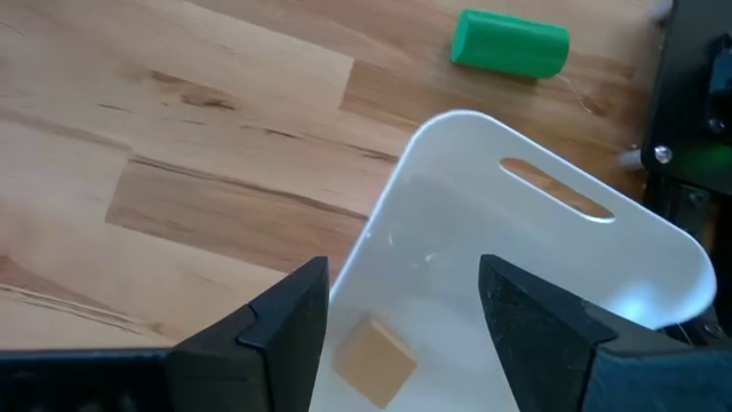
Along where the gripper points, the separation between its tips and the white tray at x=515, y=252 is 0.106 m.
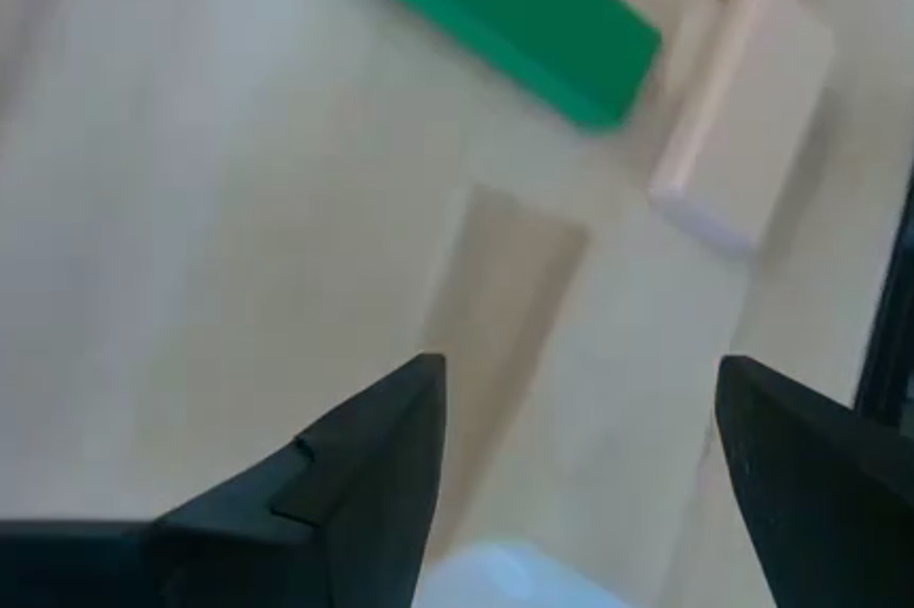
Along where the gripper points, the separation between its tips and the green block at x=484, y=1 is 0.053 m.
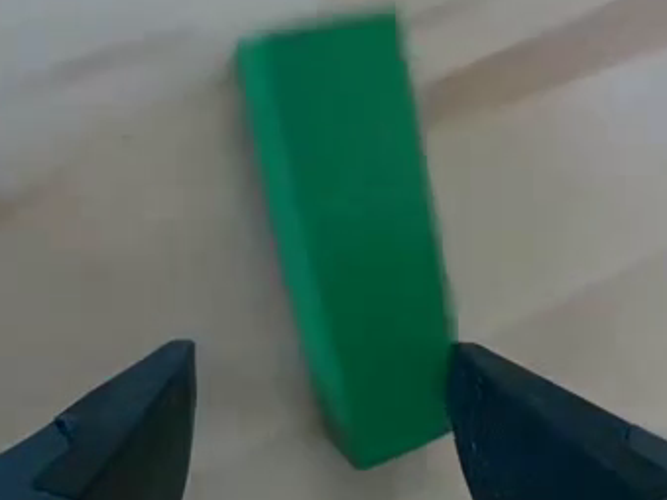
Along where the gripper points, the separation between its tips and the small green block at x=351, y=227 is 0.005 m.
